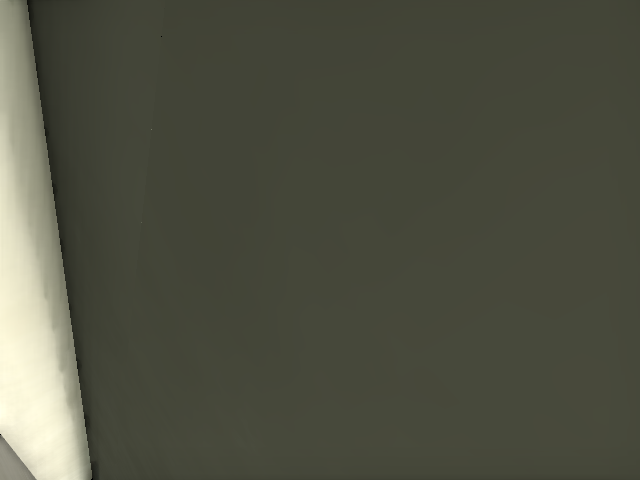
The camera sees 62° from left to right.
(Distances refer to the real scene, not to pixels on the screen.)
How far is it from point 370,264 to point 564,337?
0.136 feet

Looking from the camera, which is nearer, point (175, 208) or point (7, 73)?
point (175, 208)

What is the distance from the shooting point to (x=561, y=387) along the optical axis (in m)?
0.085

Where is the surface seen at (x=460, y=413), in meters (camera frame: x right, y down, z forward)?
(0.029, 0.035, 0.108)

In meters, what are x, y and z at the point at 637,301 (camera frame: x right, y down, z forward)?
(0.042, 0.008, 0.070)

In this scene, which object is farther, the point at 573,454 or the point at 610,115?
the point at 573,454

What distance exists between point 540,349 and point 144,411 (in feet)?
1.201

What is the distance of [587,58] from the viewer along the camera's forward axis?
0.206ft

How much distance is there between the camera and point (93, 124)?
0.217 m

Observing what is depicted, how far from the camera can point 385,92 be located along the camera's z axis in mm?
89

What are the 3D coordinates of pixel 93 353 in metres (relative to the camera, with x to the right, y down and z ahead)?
(-0.205, 0.103, 0.479)

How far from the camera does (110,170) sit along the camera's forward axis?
224mm

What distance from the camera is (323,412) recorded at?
0.515ft

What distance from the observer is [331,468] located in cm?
16.9

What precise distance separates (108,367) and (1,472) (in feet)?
0.391

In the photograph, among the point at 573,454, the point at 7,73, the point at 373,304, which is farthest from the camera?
the point at 7,73

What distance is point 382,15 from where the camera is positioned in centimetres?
8.3

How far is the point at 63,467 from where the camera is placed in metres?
1.068

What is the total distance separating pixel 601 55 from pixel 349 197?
55mm

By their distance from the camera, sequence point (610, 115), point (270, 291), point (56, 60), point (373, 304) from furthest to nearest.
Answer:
point (56, 60) → point (270, 291) → point (373, 304) → point (610, 115)

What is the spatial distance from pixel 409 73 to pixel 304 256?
5.8 cm

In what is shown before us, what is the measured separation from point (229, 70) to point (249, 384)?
11.8 centimetres
